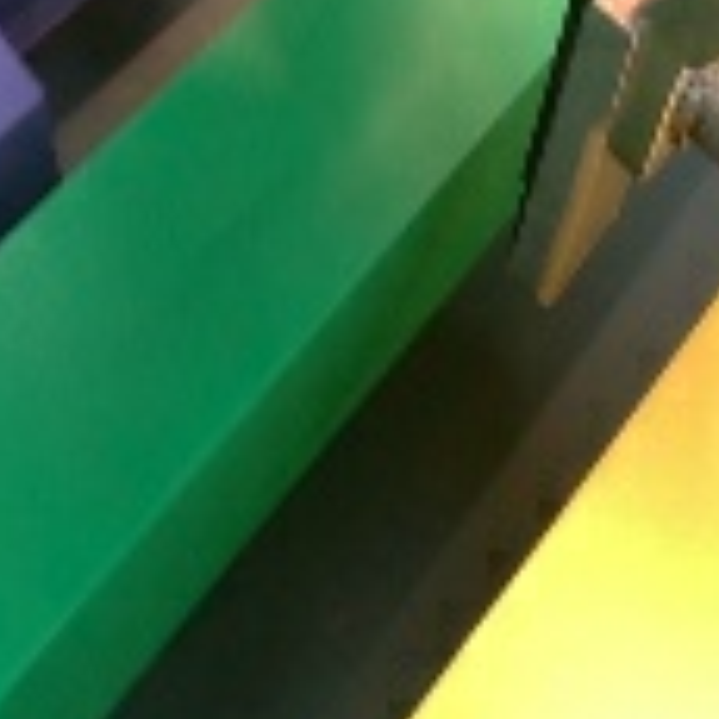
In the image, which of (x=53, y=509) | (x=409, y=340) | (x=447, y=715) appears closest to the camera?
(x=447, y=715)

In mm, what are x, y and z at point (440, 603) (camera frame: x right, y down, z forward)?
(12, 28, 156)

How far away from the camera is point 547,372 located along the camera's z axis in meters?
0.171

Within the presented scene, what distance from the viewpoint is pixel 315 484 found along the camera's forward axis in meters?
0.160

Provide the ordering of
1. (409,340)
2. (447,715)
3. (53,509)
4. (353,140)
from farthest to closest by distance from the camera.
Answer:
1. (409,340)
2. (353,140)
3. (53,509)
4. (447,715)

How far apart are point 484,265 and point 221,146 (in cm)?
5.9

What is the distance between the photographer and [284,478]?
0.154 meters

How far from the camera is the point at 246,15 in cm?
14.7

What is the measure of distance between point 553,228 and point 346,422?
0.054 meters

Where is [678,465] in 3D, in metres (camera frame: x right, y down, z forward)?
(0.033, 0.008, 0.107)

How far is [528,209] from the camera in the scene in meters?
0.124

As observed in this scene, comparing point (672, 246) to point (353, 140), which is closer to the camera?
point (353, 140)

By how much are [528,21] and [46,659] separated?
9.7cm

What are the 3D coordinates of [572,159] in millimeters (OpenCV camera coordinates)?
(24, -18, 115)

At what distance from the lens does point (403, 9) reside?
150 mm

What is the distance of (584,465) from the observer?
16.6cm

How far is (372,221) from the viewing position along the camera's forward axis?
13.6 cm

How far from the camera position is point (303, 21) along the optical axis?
14.7 centimetres

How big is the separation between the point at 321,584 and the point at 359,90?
0.187ft

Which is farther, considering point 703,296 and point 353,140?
point 703,296

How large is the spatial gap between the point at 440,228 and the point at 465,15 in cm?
2.5

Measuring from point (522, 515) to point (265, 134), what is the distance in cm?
6.2

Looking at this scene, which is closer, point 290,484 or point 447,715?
point 447,715
